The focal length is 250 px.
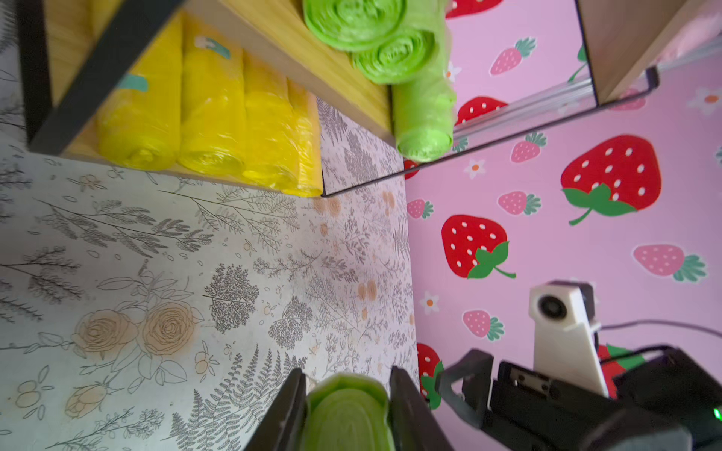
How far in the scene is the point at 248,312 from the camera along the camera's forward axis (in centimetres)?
26.6

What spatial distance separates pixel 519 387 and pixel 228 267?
0.303 m

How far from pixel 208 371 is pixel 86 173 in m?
0.172

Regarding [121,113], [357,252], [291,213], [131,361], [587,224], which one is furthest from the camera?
[587,224]

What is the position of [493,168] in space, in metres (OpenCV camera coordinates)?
(0.400, -0.173, 0.715)

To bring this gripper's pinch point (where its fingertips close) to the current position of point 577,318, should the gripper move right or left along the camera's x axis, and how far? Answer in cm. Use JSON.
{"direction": "right", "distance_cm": 18.4}

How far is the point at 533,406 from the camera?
22.4 cm

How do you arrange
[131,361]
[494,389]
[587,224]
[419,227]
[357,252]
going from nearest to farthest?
1. [131,361]
2. [494,389]
3. [357,252]
4. [587,224]
5. [419,227]

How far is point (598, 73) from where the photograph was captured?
0.219 m

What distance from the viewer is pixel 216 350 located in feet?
0.763

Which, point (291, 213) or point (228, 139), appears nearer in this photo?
point (228, 139)

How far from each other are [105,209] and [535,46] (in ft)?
2.597

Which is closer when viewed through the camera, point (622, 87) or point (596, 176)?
point (622, 87)

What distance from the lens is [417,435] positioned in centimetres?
6.5

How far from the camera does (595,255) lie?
55.7 cm

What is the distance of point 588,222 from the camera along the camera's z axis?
576 millimetres

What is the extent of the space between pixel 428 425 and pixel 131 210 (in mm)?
241

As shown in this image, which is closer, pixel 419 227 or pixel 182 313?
pixel 182 313

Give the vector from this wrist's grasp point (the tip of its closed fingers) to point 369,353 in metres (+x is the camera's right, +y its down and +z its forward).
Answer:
(0.032, 0.150, 0.359)

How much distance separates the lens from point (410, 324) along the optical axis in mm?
636

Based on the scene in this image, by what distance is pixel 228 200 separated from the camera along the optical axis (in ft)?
0.876

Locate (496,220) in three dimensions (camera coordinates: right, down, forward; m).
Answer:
(0.390, -0.035, 0.681)

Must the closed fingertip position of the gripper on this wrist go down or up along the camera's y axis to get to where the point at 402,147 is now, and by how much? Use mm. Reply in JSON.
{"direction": "up", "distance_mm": 116}

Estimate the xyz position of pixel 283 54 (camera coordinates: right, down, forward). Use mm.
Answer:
(-30, -74, 111)

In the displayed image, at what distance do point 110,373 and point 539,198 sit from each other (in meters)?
0.810

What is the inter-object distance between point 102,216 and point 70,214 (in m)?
0.016

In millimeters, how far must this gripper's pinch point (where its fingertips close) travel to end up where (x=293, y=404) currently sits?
32
